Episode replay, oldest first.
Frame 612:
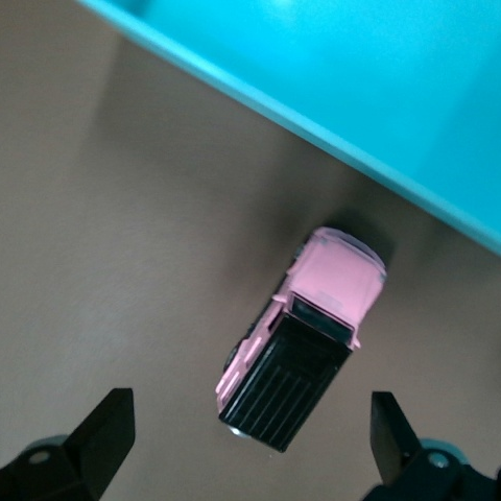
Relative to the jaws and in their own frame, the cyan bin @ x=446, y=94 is 3.9 inches right, 5.4 inches up and 2.5 inches forward.
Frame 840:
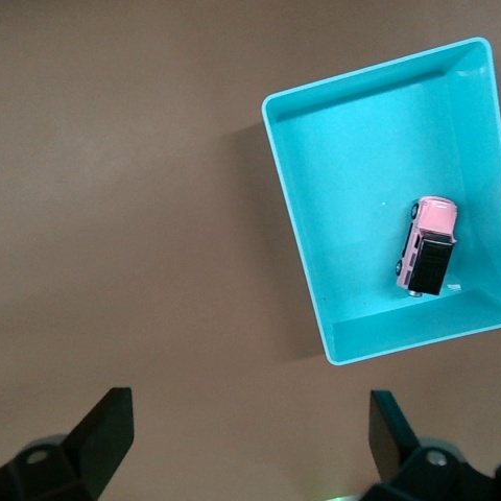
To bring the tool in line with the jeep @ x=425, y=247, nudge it right.
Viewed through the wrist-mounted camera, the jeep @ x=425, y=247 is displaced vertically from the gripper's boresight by 1.1 inches up.
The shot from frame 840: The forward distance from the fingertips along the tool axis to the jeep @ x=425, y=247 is 12.9 inches.
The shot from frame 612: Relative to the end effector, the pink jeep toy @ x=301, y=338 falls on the right.
